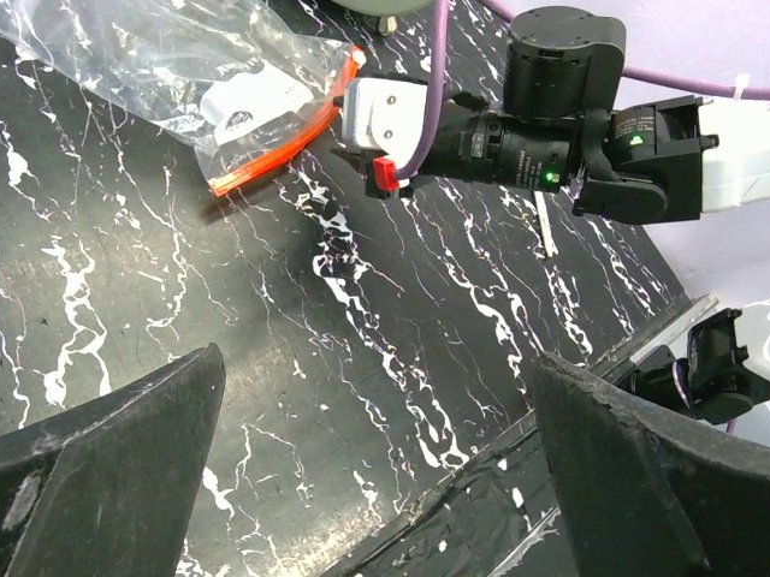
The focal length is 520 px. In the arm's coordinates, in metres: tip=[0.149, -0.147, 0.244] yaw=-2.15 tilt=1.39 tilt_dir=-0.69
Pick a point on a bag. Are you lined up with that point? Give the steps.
Bag: pixel (205, 66)
Going straight down, the gripper lands at: (191, 474)
Offset right in the image ≈ -0.051 m, after correcting for the viewing angle (in raw pixels, the point is right of the landing spot)
Offset up in the image ≈ 0.335 m
Image right, in the arm's axes = (cos(yaw), sin(yaw)) = (cos(-2.15), sin(-2.15)) = (-0.547, -0.837)
Image up, in the arm's axes = (-sin(yaw), cos(yaw)) = (0.837, -0.547)
Move = offset right × image right + offset up × image up = -0.051 × (-0.547, -0.837) + 0.335 × (0.837, -0.547) = (0.308, -0.141) m
Goal = tip + move = (0.149, -0.147) + (0.308, -0.141) = (0.457, -0.288) m
Length of the move = √(0.308² + (-0.141)²) = 0.339 m
Lined up (within 0.02 m)? 0.339 ≥ 0.02, so no
